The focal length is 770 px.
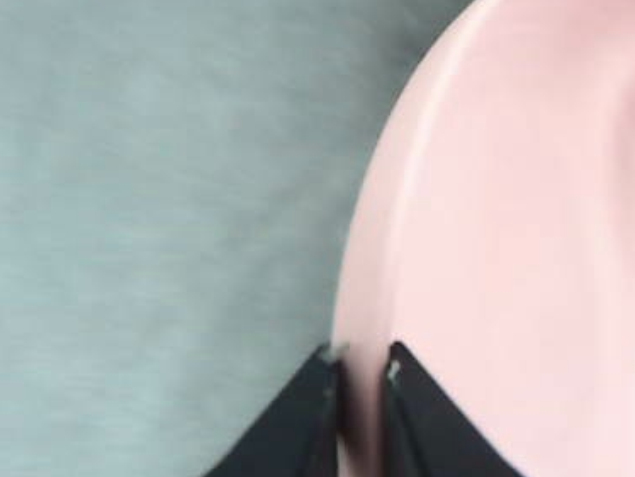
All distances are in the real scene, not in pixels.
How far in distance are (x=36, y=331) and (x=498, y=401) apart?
24.3cm

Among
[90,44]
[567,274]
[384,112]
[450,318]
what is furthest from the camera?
[90,44]

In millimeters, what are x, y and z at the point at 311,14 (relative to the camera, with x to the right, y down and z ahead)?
(-3, -101, 342)

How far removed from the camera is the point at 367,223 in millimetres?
125

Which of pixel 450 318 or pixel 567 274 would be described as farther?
pixel 567 274

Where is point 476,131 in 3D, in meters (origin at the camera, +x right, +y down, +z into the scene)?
(0.035, -0.023, 0.166)

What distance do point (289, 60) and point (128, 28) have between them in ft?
0.256

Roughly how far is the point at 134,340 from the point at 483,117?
22.4 cm

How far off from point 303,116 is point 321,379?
242 mm

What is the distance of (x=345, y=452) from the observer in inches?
4.47

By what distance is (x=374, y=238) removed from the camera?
0.120 m

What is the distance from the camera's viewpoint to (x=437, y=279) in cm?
15.7

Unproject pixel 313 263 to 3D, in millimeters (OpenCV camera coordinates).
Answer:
(-2, 11, 334)

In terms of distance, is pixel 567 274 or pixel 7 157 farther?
pixel 7 157

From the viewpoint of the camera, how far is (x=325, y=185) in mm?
336

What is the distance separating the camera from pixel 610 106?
208mm

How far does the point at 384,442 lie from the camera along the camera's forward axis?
0.109 m

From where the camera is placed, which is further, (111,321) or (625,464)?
(111,321)

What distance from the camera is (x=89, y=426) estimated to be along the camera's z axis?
0.346 metres

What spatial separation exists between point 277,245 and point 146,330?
0.068 m

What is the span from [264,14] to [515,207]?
8.01 inches

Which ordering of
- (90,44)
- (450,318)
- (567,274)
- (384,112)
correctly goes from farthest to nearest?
(90,44)
(384,112)
(567,274)
(450,318)

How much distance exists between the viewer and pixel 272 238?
13.31 inches
